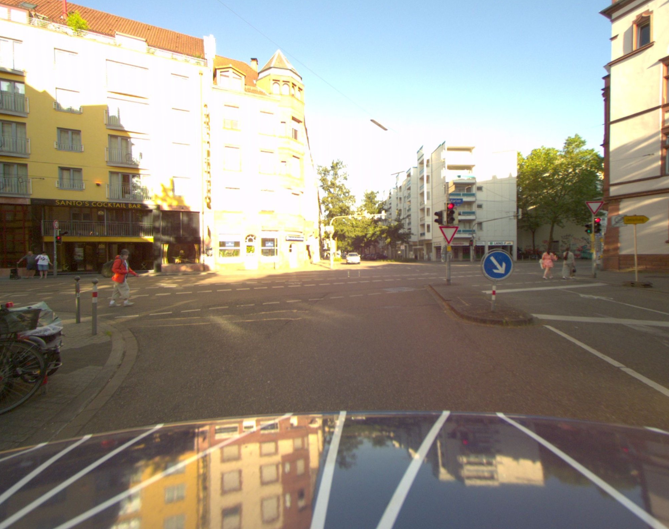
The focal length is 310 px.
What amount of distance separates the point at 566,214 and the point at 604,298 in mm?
43417

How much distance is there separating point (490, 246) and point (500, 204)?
26.0 feet

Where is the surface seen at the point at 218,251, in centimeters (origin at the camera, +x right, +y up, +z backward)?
(-980, 115, -2624)

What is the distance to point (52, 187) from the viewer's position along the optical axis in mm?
21632

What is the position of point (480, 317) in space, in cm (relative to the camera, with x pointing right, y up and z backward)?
(319, -115, -657)

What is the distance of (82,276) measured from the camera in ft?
72.3

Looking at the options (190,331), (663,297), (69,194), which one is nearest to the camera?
(190,331)

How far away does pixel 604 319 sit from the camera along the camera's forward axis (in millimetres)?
6857

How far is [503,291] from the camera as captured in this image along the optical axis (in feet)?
38.0

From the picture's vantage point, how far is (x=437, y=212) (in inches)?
1922

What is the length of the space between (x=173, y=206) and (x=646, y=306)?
27.7 meters

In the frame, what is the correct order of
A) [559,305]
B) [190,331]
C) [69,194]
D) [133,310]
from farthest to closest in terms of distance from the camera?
1. [69,194]
2. [133,310]
3. [559,305]
4. [190,331]

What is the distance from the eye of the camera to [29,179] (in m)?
21.2

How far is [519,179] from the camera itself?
4989 centimetres

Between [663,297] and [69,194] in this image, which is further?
[69,194]

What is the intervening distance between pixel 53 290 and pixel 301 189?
20130mm

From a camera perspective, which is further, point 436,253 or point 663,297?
point 436,253

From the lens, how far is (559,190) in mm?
54302

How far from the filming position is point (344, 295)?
36.5ft

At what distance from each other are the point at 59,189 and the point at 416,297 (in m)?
25.7

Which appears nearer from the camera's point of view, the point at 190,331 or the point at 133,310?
the point at 190,331

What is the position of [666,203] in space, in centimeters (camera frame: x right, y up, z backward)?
(1914, 351, -1687)

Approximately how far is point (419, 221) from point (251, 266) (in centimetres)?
3618
